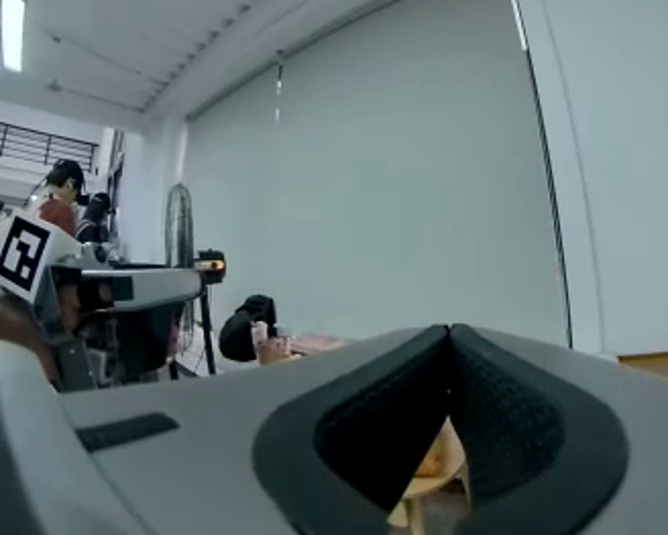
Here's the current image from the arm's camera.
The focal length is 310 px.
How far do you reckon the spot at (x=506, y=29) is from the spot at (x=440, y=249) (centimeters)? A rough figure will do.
Straight line: 109 cm.

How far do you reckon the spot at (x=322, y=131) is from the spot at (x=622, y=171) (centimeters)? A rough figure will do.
Straight line: 160 cm.

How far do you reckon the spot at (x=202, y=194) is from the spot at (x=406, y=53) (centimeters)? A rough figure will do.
Straight line: 230 cm.

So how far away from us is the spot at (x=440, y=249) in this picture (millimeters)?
Roughly 1328 mm.

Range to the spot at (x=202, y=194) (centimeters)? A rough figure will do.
Looks like 296 cm.

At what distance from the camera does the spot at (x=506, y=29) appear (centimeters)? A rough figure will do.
Estimated at 96 cm.

